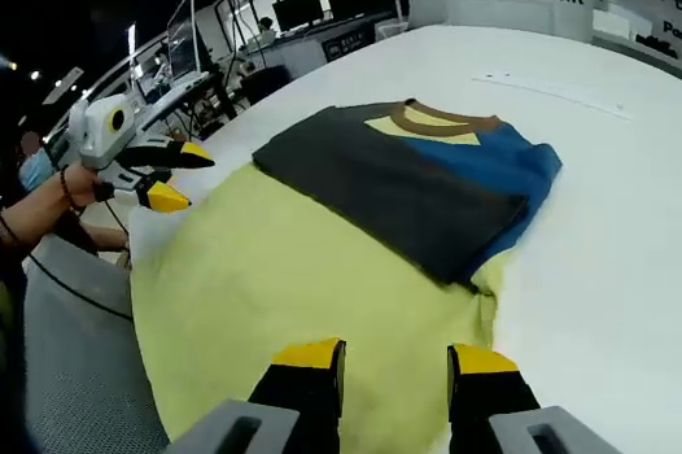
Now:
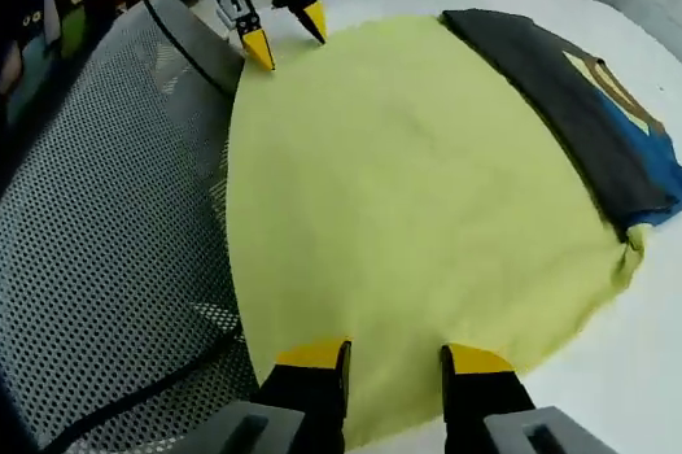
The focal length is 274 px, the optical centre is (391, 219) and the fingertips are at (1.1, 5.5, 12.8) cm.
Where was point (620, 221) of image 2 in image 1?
[456, 278]
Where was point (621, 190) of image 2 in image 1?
[443, 242]
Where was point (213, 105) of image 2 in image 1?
[121, 333]
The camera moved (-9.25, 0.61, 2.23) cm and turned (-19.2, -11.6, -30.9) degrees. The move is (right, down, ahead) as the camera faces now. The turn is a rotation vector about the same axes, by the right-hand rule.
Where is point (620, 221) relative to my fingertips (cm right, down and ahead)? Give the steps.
Same point in image 1: (456, 278)
Lens distortion: too large to triangulate
Estimated depth ≈ 14.1 cm
Right of the camera ≈ 15.9 cm
Down from the camera ≈ 0.1 cm
Offset = (right, down, depth) - fingertips = (15.9, 0.1, 14.1) - (1.1, 5.5, 12.8) = (14.8, -5.4, 1.3) cm
If I closed now, would that point be between the fingertips? no
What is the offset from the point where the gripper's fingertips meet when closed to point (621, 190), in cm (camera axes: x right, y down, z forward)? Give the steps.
Same point in image 1: (443, 242)
Lens distortion: too large to triangulate
Estimated depth ≈ 14.6 cm
Right of the camera ≈ 16.7 cm
Down from the camera ≈ -2.1 cm
Offset = (right, down, depth) - fingertips = (16.7, -2.1, 14.6) - (1.1, 5.5, 12.8) = (15.6, -7.6, 1.8) cm
If I closed now, would that point be between the fingertips? no
